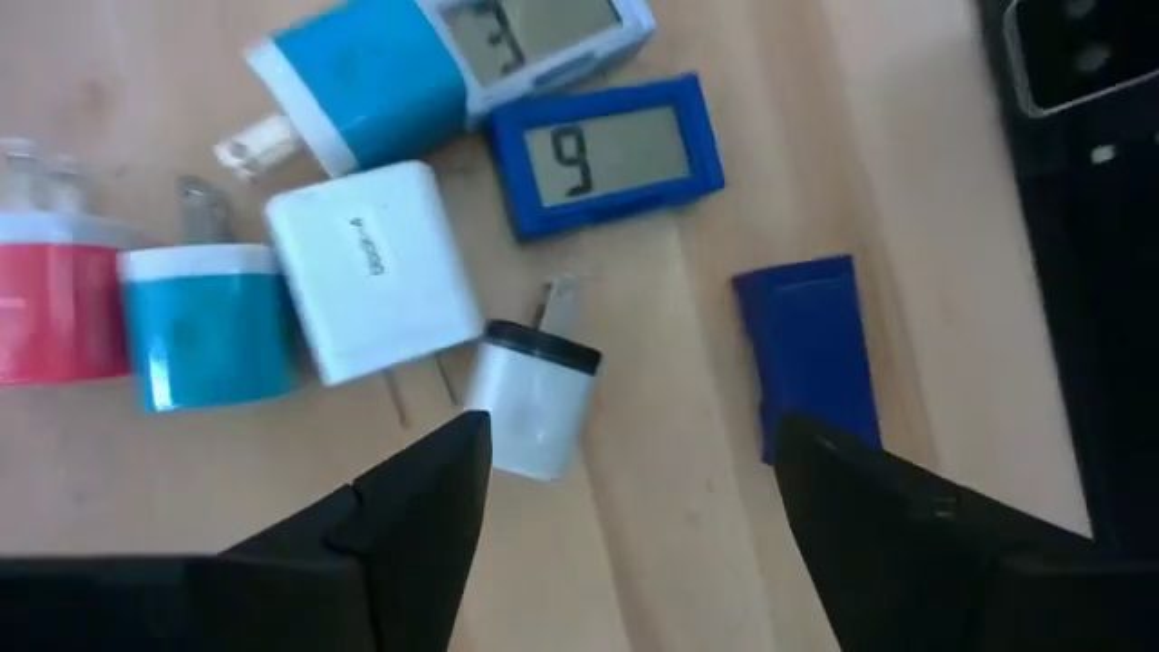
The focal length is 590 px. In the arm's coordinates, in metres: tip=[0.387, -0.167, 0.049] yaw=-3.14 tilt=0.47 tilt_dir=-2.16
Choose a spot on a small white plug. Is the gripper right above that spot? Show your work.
Small white plug: at (533, 392)
Spot straight below the gripper: (589, 415)
Error right in the picture ≈ -0.014 m
Error up in the picture ≈ 0.006 m
Picture right, in the arm's axes = (cos(yaw), sin(yaw)) = (cos(-3.14), sin(-3.14)) = (-1.000, -0.002)
Picture up, in the arm's axes = (-sin(yaw), cos(yaw)) = (0.002, -1.000)
Move = error right × picture right + error up × picture up = -0.014 × (-1.000, -0.002) + 0.006 × (0.002, -1.000) = (0.014, -0.006) m
Goal = tip + move = (0.387, -0.167) + (0.014, -0.006) = (0.401, -0.173) m
Length of the move = √(0.014² + (-0.006)²) = 0.015 m
Lined up (within 0.02 m)? 0.015 < 0.02, so yes
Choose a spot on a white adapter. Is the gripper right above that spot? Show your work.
White adapter: at (370, 272)
Spot straight below the gripper: (589, 415)
Error right in the picture ≈ -0.051 m
Error up in the picture ≈ 0.033 m
Picture right, in the arm's axes = (cos(yaw), sin(yaw)) = (cos(-3.14), sin(-3.14)) = (-1.000, -0.002)
Picture up, in the arm's axes = (-sin(yaw), cos(yaw)) = (0.002, -1.000)
Move = error right × picture right + error up × picture up = -0.051 × (-1.000, -0.002) + 0.033 × (0.002, -1.000) = (0.051, -0.033) m
Goal = tip + move = (0.387, -0.167) + (0.051, -0.033) = (0.438, -0.200) m
Length of the move = √(0.051² + (-0.033)²) = 0.061 m
Lined up (within 0.02 m)? 0.061 ≥ 0.02, so no
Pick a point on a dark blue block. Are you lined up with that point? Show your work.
Dark blue block: at (815, 345)
Spot straight below the gripper: (589, 415)
Error right in the picture ≈ 0.076 m
Error up in the picture ≈ 0.017 m
Picture right, in the arm's axes = (cos(yaw), sin(yaw)) = (cos(-3.14), sin(-3.14)) = (-1.000, -0.002)
Picture up, in the arm's axes = (-sin(yaw), cos(yaw)) = (0.002, -1.000)
Move = error right × picture right + error up × picture up = 0.076 × (-1.000, -0.002) + 0.017 × (0.002, -1.000) = (-0.076, -0.017) m
Goal = tip + move = (0.387, -0.167) + (-0.076, -0.017) = (0.311, -0.184) m
Length of the move = √((-0.076)² + (-0.017)²) = 0.078 m
Lined up (within 0.02 m)? 0.078 ≥ 0.02, so no
